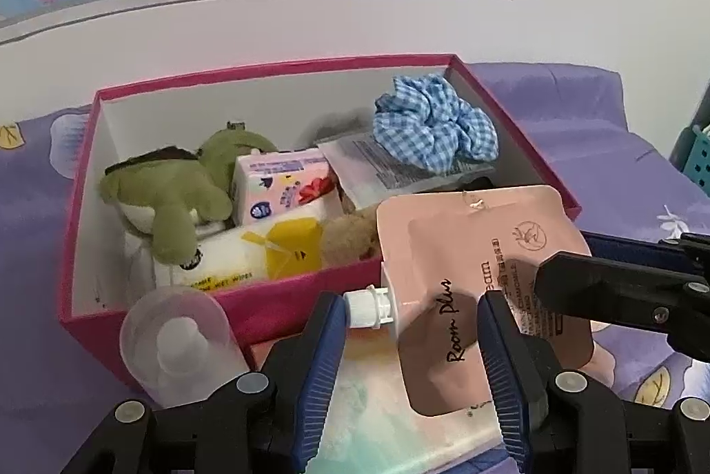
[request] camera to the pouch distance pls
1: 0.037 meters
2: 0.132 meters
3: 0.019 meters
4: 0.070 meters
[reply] 2
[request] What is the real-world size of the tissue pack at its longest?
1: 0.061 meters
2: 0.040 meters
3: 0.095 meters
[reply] 1
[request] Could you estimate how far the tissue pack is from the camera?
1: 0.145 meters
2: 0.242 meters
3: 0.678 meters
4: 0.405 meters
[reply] 2
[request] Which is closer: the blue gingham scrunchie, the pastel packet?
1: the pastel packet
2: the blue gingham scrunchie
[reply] 1
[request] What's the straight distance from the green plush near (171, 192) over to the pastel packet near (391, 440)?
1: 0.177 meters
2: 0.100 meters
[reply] 1
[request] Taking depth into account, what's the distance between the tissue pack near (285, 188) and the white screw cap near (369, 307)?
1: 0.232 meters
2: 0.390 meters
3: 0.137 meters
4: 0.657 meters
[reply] 3
